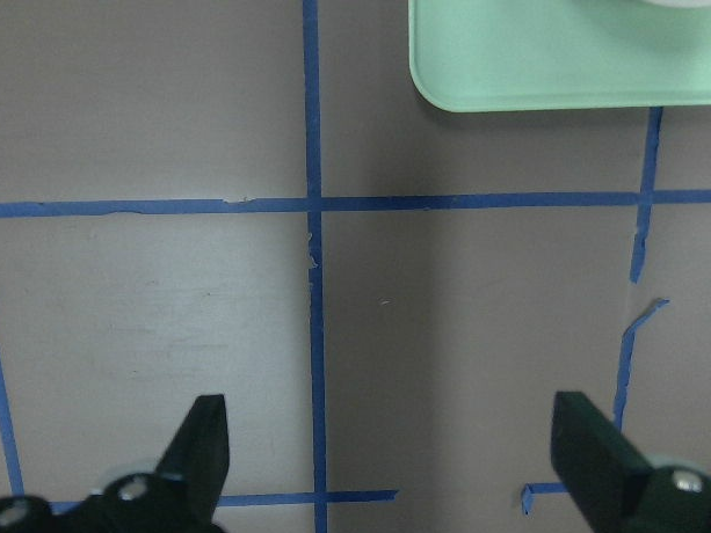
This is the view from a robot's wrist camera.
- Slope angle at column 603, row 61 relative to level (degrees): 3
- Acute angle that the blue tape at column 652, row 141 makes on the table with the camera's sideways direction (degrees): 90
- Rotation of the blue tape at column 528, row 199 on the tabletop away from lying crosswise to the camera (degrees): 1
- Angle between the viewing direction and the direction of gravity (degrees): 13
